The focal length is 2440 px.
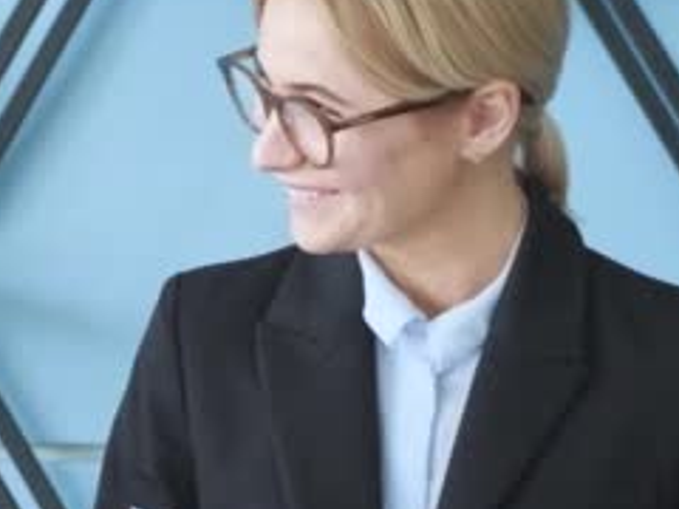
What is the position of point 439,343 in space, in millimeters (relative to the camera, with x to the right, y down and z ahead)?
(68, 60, 1651)

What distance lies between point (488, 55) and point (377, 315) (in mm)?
200

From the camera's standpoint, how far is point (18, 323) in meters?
2.47

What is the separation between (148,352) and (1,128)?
75 centimetres

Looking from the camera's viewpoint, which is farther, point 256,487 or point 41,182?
point 41,182

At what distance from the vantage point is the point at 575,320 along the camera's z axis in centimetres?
166

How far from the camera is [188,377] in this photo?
1.67m

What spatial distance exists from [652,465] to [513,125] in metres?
0.24

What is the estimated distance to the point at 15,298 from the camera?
97.0 inches

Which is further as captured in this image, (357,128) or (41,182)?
(41,182)

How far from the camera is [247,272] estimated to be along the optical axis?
1727mm

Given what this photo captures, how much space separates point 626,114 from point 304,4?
95 centimetres

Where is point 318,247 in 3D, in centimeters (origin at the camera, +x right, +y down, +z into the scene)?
(-1, 0, 158)

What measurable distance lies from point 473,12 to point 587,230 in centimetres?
94

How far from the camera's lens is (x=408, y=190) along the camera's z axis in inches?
63.0

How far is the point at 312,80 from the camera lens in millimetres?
1559

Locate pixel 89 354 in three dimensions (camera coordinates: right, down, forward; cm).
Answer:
(-25, 10, 247)

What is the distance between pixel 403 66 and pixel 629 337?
0.85 ft

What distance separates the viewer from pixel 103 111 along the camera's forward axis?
2455 millimetres

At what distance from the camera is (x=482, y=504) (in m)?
1.60

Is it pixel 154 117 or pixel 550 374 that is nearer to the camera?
pixel 550 374
